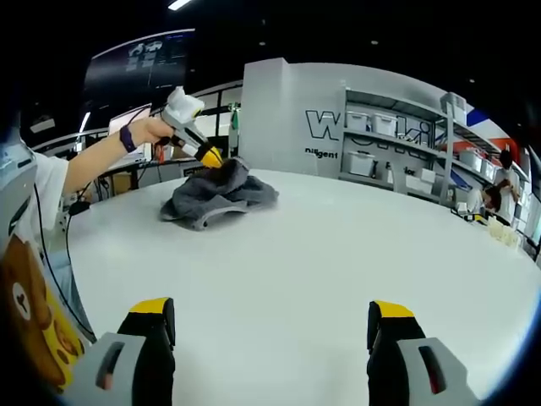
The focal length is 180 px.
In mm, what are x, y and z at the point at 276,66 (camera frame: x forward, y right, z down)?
(2175, 77, -2499)

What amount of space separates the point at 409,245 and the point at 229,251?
1.152 ft

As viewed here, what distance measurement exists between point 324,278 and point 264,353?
0.406ft

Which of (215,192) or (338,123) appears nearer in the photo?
(215,192)

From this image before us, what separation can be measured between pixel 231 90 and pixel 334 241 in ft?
13.69

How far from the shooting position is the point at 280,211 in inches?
16.99

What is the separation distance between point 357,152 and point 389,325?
2.25 meters

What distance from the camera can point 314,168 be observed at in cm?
277.8

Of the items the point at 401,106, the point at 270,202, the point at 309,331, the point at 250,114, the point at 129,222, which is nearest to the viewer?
the point at 309,331

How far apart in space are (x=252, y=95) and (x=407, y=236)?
3.11m

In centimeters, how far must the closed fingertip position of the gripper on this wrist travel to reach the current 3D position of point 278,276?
8.6

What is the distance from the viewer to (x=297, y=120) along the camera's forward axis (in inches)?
102.75

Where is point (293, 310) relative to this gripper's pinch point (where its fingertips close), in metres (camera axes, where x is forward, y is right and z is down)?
(0.033, 0.010, 0.039)

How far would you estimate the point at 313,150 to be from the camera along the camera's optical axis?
2689 mm

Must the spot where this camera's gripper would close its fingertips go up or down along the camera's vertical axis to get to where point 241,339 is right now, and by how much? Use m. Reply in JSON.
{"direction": "down", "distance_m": 0.050}

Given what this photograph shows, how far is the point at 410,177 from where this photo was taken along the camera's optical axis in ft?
5.65

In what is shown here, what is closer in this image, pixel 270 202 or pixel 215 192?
pixel 215 192

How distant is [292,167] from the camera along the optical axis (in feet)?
9.47

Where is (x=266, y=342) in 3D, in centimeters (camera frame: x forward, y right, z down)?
(12.5, -0.5, 10.7)

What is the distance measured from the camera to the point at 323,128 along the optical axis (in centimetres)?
250.2

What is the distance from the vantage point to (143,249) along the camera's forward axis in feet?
0.76

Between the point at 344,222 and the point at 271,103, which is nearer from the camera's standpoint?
the point at 344,222

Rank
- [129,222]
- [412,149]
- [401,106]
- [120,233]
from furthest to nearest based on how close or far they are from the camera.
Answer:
[412,149], [401,106], [129,222], [120,233]

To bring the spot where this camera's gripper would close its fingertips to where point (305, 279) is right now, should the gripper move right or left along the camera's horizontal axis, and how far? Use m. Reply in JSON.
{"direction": "right", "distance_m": 0.030}

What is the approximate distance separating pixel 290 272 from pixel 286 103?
9.715 ft

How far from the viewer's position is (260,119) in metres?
2.63

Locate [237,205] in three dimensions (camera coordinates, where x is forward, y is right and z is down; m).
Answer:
(0.371, -0.074, -0.025)
